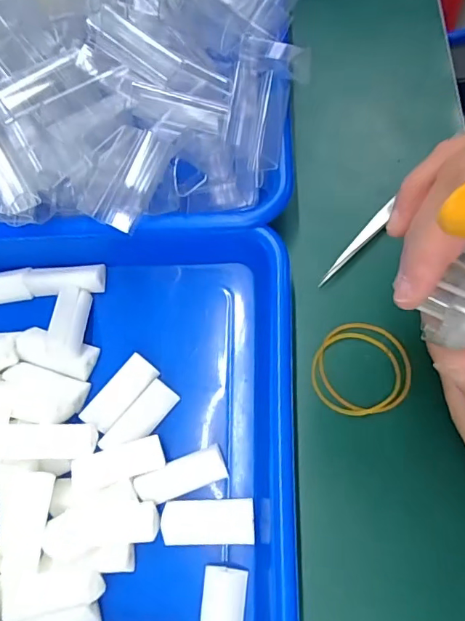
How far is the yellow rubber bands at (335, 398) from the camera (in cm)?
26.5
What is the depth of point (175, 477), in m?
0.244
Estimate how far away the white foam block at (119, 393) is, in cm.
26.4
